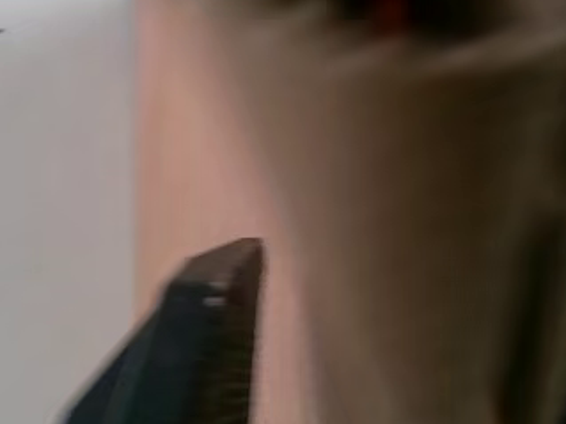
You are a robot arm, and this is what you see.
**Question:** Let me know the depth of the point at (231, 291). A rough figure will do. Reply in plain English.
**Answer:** It's about 78 millimeters away.

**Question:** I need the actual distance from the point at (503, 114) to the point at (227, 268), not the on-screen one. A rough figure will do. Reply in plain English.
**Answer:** They're about 36 millimeters apart.

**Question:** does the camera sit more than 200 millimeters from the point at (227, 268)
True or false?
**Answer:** False.

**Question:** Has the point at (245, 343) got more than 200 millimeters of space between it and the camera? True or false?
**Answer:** False.

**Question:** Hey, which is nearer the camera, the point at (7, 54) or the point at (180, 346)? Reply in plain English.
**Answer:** The point at (180, 346), it seems.

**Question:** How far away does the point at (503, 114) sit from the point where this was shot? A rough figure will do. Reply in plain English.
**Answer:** It's 64 millimeters away.

